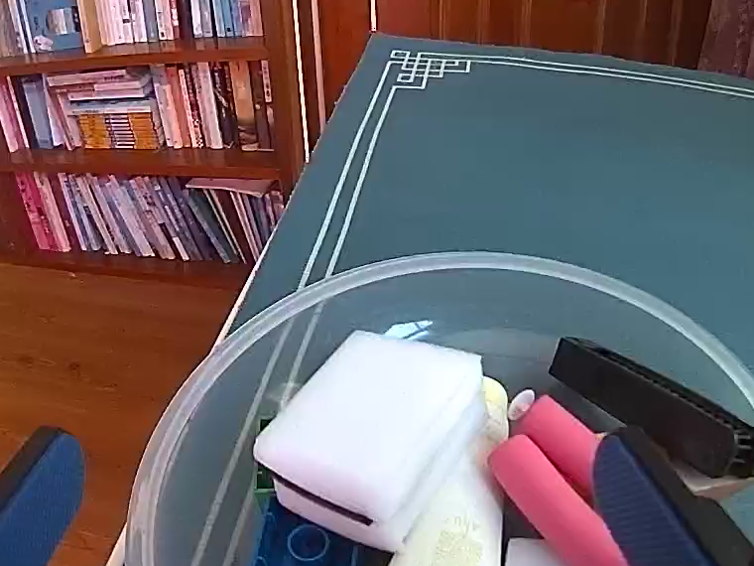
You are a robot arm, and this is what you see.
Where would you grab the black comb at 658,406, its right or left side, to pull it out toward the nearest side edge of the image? right
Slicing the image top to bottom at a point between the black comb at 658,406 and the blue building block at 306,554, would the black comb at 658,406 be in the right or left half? right
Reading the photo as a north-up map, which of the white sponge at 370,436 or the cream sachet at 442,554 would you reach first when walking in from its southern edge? the cream sachet
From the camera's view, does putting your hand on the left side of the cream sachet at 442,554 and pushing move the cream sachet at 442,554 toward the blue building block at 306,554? no
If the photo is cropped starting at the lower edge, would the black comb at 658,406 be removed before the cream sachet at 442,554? no
